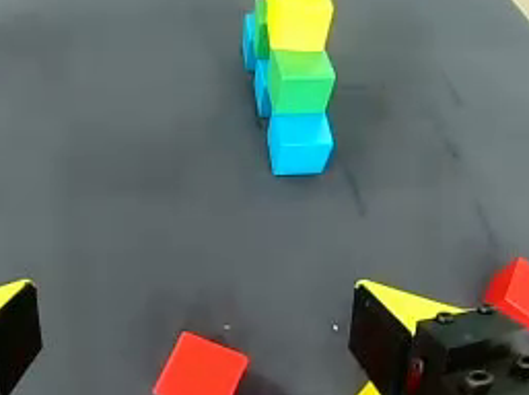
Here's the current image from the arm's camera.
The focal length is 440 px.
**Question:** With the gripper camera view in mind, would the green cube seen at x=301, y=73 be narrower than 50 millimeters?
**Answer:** Yes.

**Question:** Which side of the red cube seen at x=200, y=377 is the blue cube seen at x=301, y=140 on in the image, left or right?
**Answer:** right

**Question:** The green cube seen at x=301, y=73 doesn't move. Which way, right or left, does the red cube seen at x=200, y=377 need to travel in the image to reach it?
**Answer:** right

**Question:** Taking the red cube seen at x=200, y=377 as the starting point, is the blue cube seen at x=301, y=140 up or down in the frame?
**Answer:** up

